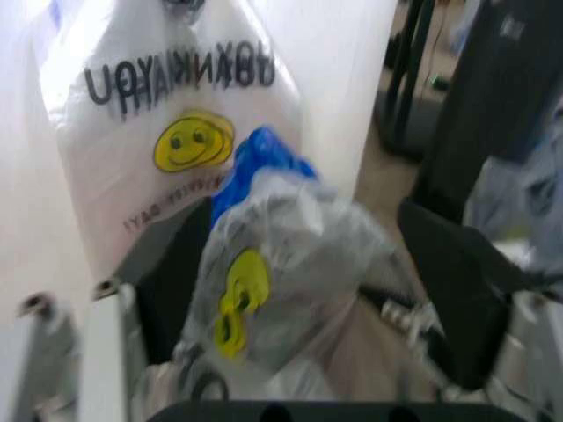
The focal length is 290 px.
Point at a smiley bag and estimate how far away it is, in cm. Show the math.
Position in the image: (155, 85)
Edge pixels: (58, 144), (290, 79)
Span in the image = √((290 - 58)² + (144 - 79)²) = 241 px
Actual span ≈ 29.2 cm
Distance from the camera = focal length × actual span / span in the image = 290 × 29.2 / 241 = 35.1 cm
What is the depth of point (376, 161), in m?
1.183
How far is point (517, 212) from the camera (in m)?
0.682
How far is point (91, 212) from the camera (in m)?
0.329
